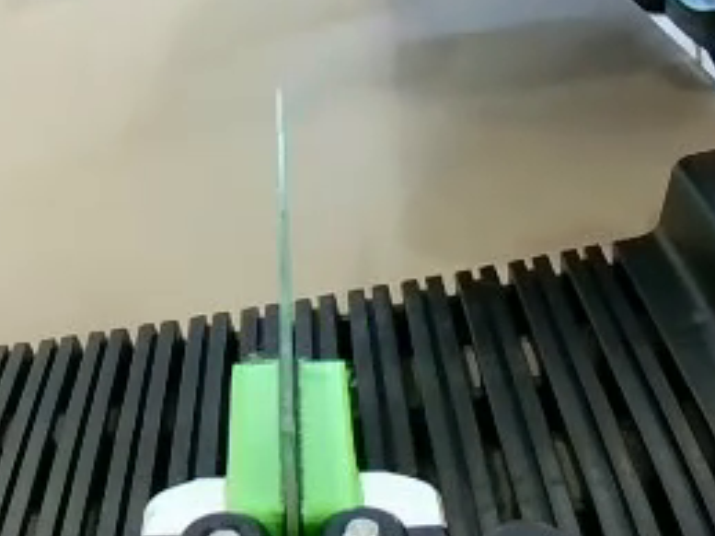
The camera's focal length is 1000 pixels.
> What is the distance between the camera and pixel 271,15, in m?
about 0.590 m
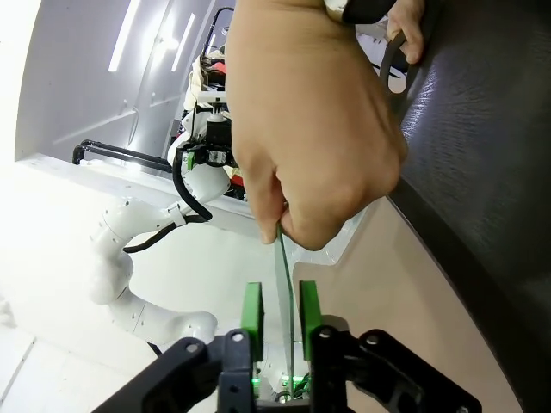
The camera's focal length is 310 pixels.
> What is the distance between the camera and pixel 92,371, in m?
about 2.280 m
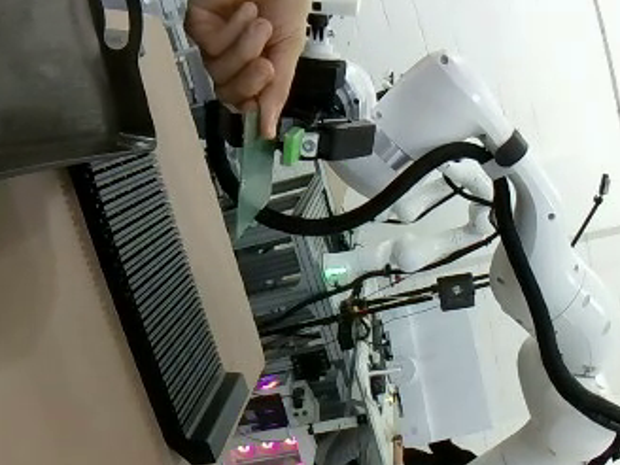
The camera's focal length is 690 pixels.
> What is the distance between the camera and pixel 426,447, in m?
about 2.797 m
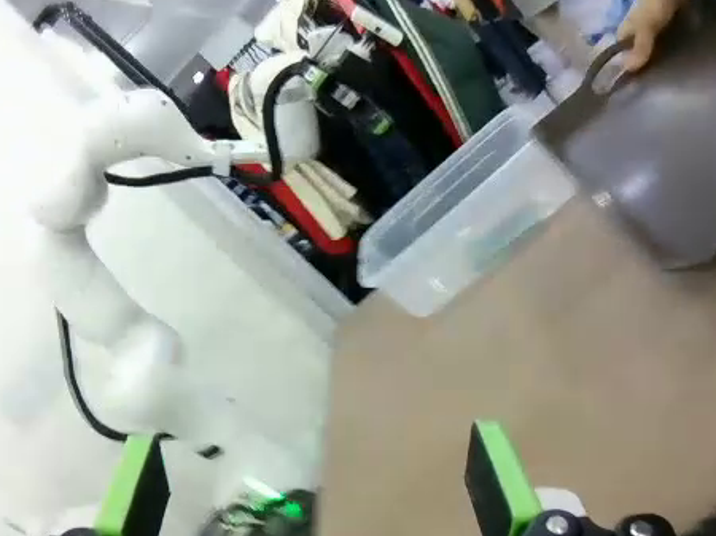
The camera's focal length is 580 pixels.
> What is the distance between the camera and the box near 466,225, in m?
about 0.711 m
